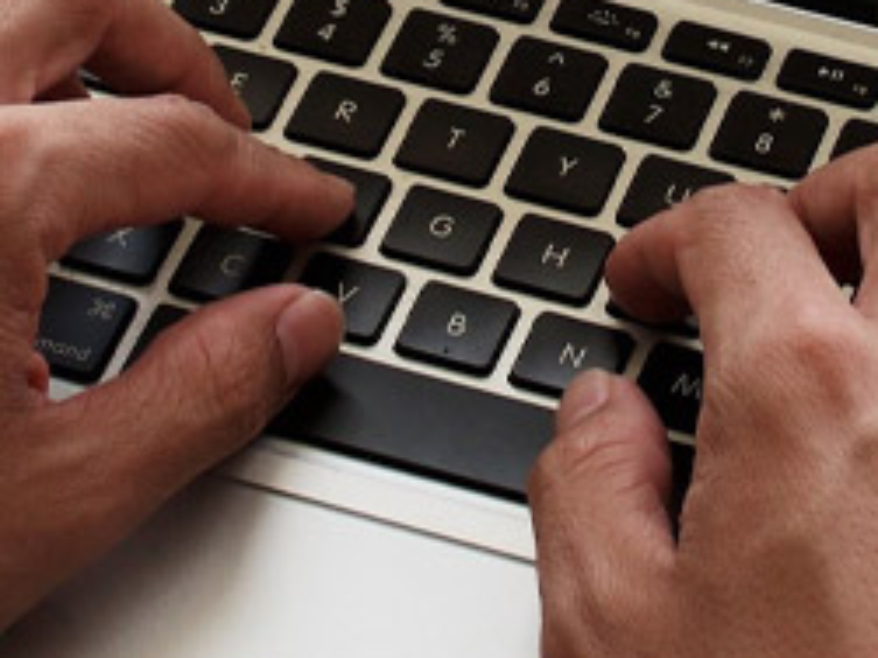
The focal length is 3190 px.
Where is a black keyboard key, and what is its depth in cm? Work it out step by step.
Pixel: (421, 425)
Edges: (292, 400), (540, 449)
Size in pixels = √((540 - 292)² + (449 - 400)²) = 253 px
Physical size ≈ 4.2 cm
Distance from the camera = focal length × physical size / size in pixels = 3190 × 4.2 / 253 = 53.0 cm
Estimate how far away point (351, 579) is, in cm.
51.7
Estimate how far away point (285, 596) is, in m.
0.515
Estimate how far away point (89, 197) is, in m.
0.514
